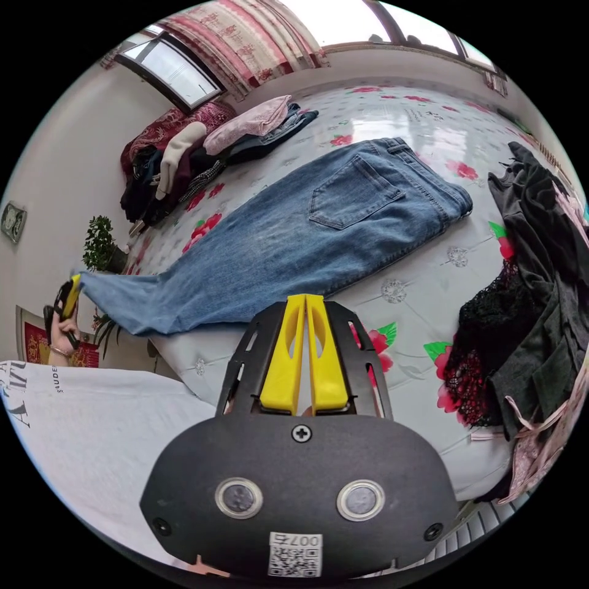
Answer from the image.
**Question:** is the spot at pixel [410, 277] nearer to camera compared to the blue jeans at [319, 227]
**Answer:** yes

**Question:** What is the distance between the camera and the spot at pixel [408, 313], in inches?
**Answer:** Roughly 7.5in from the viewpoint.

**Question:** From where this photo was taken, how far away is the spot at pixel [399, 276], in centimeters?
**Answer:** 20.6cm, roughly.

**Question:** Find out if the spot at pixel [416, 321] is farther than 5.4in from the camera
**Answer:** yes

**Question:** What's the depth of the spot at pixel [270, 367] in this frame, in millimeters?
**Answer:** 72mm, roughly.

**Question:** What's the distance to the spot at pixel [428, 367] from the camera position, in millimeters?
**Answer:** Depth: 161mm.

